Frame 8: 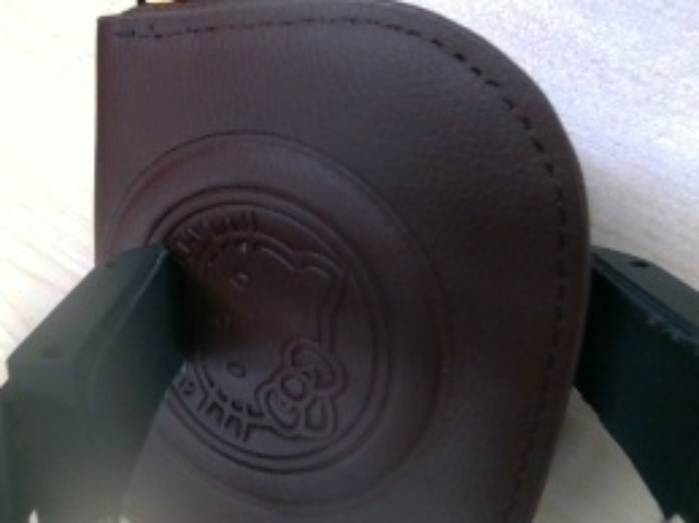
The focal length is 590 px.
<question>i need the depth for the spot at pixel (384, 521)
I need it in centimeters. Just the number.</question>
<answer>8</answer>
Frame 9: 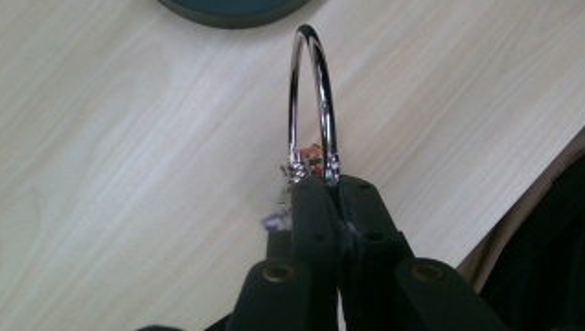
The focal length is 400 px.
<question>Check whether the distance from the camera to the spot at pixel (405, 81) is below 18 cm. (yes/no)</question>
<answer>no</answer>
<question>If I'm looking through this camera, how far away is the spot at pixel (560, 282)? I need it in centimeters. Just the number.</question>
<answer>32</answer>
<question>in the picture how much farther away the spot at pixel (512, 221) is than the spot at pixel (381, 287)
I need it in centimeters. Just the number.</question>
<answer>25</answer>
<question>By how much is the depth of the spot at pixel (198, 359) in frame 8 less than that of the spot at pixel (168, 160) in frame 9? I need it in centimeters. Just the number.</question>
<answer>18</answer>
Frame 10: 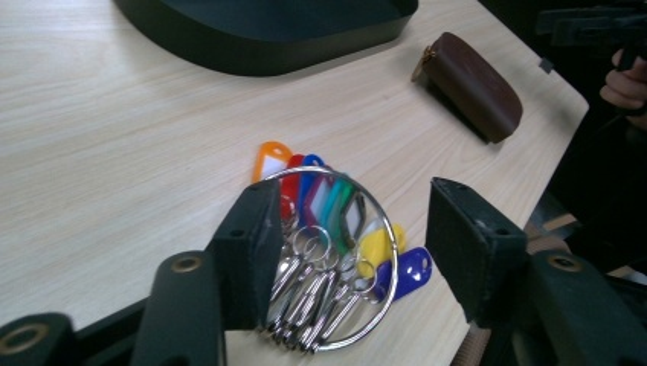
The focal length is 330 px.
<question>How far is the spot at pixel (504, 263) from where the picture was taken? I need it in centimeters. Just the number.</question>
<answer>7</answer>
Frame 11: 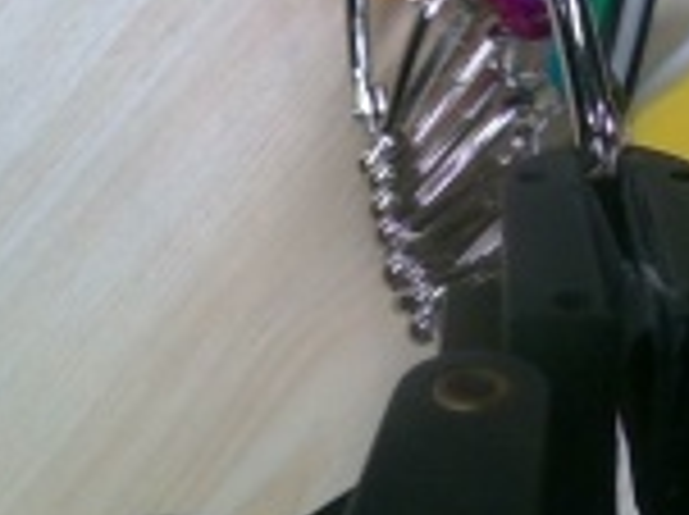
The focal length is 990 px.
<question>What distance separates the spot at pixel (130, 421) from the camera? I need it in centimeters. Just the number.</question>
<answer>20</answer>
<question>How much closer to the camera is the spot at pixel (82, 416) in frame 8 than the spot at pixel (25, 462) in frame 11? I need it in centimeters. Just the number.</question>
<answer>13</answer>
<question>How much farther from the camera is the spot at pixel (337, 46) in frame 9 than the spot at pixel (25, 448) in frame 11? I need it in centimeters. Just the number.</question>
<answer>7</answer>
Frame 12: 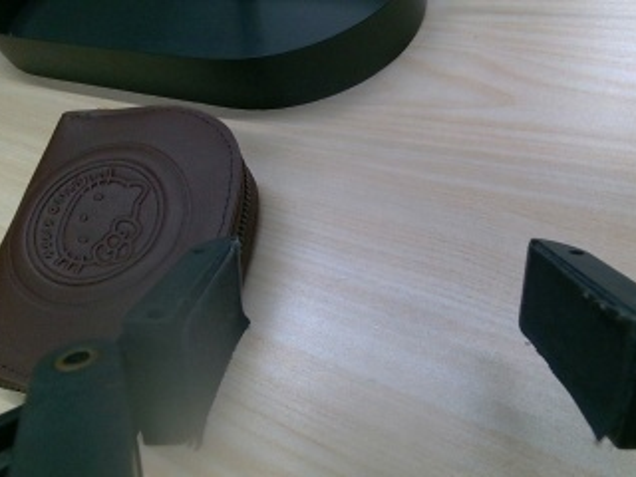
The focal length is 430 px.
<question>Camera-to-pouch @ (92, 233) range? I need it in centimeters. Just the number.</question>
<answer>15</answer>
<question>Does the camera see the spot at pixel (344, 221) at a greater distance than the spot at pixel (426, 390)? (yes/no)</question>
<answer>yes</answer>
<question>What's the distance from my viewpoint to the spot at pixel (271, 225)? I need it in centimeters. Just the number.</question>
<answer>18</answer>
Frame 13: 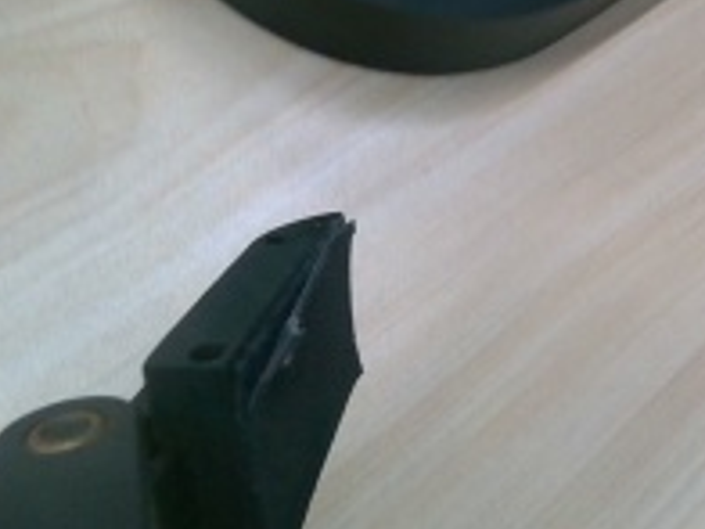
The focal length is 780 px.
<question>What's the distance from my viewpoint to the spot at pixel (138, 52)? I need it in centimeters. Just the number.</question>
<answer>20</answer>
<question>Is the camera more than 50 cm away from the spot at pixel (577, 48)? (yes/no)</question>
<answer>no</answer>
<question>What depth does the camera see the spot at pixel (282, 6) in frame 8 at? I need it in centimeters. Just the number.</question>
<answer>7</answer>
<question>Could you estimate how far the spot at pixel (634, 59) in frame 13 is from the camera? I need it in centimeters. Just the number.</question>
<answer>22</answer>
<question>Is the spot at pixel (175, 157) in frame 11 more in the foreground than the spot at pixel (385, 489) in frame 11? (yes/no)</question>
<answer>no</answer>
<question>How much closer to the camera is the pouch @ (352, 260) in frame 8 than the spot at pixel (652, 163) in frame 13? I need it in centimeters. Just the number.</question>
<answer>14</answer>
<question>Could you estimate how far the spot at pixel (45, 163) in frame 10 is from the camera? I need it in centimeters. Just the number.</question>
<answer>14</answer>
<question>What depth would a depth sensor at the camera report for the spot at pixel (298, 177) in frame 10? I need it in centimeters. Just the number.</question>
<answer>18</answer>
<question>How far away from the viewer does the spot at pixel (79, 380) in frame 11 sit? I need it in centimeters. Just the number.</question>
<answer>19</answer>
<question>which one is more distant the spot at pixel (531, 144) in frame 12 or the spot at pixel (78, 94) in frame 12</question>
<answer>spot at pixel (78, 94) in frame 12</answer>
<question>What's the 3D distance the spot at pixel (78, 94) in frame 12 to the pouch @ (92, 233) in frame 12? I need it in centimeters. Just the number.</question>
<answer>14</answer>
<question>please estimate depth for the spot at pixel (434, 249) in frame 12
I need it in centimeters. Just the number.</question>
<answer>15</answer>
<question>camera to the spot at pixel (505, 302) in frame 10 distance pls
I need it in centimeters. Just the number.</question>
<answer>7</answer>
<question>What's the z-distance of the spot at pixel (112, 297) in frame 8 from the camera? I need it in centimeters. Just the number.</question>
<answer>8</answer>
